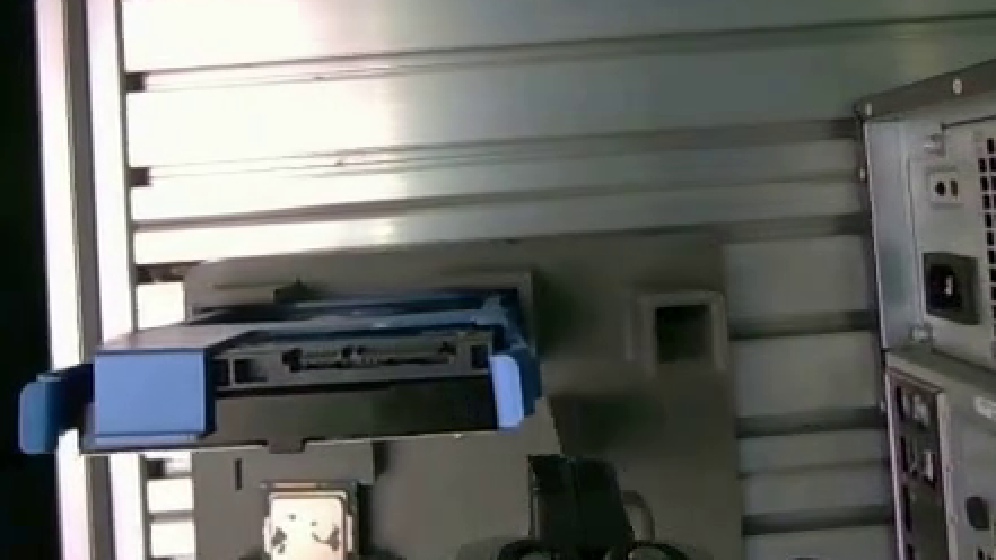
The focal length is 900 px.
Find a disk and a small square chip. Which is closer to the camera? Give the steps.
Disk: at (301, 385), depth ~ 21.0 cm
Small square chip: at (308, 531), depth ~ 33.9 cm
Depths: 21.0 < 33.9
Closer to the camera: disk
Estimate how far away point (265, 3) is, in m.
0.37
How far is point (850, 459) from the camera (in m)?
0.36
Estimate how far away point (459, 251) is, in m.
0.36
